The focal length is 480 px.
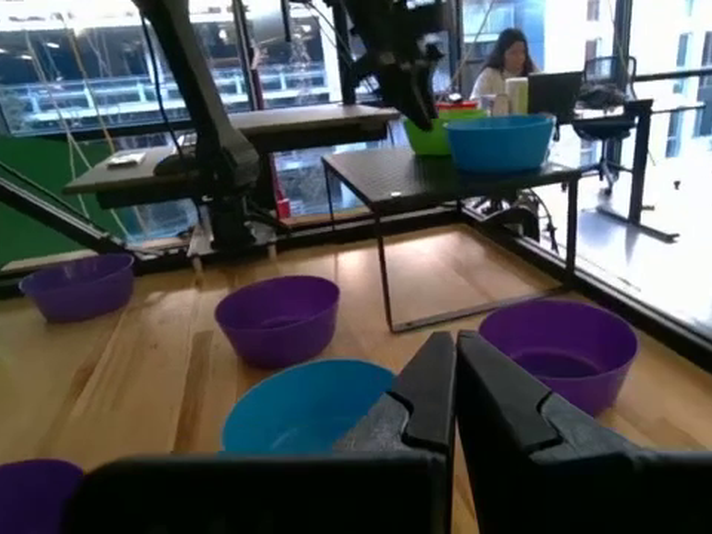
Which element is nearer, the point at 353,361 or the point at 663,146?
the point at 353,361

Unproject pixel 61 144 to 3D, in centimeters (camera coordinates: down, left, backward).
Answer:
(-76.1, 181.7, -321.1)

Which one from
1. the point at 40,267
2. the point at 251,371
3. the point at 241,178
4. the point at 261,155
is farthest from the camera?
the point at 261,155

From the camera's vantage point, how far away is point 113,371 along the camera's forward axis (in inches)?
19.02

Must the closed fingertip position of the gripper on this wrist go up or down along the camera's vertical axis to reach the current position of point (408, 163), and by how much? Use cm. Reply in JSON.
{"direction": "up", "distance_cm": 14.3}

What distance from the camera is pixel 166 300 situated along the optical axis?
24.87 inches

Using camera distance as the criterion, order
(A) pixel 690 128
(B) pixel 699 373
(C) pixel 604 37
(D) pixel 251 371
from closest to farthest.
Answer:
(B) pixel 699 373
(D) pixel 251 371
(C) pixel 604 37
(A) pixel 690 128

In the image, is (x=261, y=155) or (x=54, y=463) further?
(x=261, y=155)

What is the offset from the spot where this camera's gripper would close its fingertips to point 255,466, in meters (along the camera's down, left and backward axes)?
(-0.005, 0.030, 0.071)

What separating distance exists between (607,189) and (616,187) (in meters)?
0.069

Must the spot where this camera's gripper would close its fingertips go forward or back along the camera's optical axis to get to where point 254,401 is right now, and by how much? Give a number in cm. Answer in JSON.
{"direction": "forward", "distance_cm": 23.1}

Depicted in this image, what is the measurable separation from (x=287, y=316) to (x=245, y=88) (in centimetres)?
302.2

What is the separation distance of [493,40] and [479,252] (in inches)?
124.25

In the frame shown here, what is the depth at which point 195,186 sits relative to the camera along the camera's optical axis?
2.341 feet

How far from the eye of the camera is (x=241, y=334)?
436 mm

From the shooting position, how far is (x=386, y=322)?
19.75 inches

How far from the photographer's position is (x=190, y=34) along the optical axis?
2.161ft

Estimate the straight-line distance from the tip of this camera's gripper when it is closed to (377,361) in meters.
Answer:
0.335

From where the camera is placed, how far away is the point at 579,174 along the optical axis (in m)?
0.463

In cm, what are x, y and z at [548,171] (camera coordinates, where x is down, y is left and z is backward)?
(-9.6, -19.2, -46.4)

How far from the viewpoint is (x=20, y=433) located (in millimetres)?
411

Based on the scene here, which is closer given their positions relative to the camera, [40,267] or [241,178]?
[241,178]

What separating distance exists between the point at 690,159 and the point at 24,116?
5115mm

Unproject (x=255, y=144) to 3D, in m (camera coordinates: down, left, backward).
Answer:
(-0.285, 0.229, -1.158)

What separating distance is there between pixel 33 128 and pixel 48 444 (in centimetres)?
347.0

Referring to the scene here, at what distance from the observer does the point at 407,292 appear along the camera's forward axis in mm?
561

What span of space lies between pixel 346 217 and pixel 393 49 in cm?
32.2
